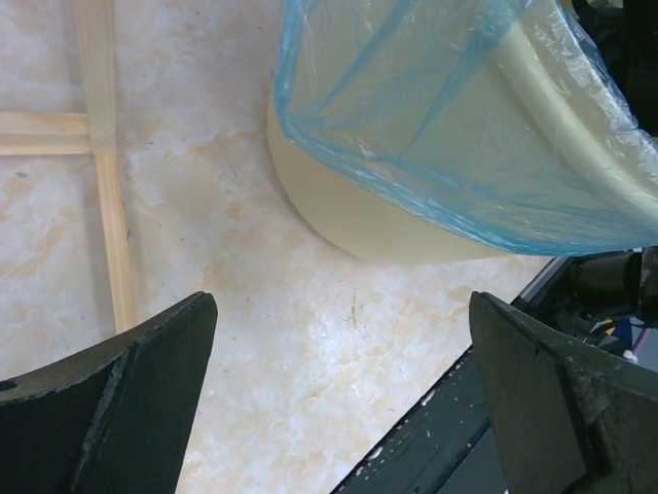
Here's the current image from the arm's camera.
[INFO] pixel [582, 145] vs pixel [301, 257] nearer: Pixel [582, 145]
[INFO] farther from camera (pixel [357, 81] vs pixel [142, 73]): Pixel [142, 73]
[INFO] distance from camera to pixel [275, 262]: 33 centimeters
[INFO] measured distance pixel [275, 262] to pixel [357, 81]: 20 centimeters
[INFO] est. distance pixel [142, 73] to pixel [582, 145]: 29 centimeters
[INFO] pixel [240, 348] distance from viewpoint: 31 centimeters
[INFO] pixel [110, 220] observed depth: 27 centimeters
